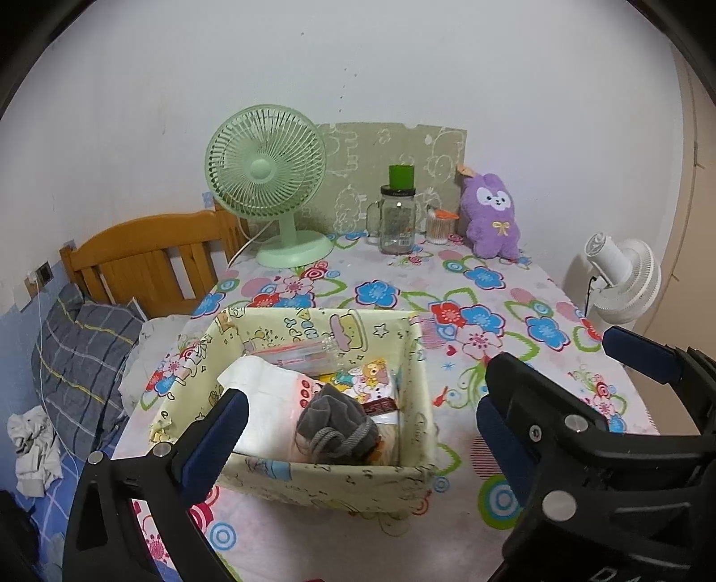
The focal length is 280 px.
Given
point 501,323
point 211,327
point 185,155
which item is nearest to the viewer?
point 211,327

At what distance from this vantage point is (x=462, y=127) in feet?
1.718

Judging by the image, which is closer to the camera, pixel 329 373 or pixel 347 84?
pixel 329 373

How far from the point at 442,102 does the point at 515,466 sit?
0.703 m

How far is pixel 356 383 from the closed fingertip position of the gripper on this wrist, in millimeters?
126

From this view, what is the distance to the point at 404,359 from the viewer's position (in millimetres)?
242

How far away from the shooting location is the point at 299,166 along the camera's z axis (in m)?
0.400

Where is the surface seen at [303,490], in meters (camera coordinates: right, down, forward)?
(-0.038, 0.118, 0.153)

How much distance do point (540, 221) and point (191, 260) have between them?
103.4cm

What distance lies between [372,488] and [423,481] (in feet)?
0.099

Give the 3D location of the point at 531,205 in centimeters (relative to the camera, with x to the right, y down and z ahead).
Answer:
(48.1, -30.3, 62.6)

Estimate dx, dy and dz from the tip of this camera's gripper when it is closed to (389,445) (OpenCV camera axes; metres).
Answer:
(0.023, 0.070, 0.069)

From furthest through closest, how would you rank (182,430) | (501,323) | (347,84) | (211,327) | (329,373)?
(347,84)
(501,323)
(329,373)
(211,327)
(182,430)

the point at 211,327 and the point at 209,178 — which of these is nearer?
the point at 211,327

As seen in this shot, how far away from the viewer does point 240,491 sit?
179 mm

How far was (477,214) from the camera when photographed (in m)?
0.554

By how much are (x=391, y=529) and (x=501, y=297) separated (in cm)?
40.3

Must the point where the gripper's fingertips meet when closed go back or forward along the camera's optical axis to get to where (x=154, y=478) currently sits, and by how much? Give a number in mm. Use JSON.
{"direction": "back", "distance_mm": 80}

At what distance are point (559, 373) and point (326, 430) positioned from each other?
1.030 ft

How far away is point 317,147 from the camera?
39.7 centimetres

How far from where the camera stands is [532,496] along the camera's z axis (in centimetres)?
3.7

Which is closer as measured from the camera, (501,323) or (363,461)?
(363,461)

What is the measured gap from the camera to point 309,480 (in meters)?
0.140

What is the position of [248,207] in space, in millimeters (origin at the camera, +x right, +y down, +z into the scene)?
(-201, -187, 436)

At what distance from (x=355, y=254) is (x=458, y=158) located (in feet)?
1.177

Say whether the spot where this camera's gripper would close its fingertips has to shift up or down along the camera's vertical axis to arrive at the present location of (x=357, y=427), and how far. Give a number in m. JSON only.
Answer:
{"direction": "down", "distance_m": 0.047}

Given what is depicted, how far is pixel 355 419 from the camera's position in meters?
0.189
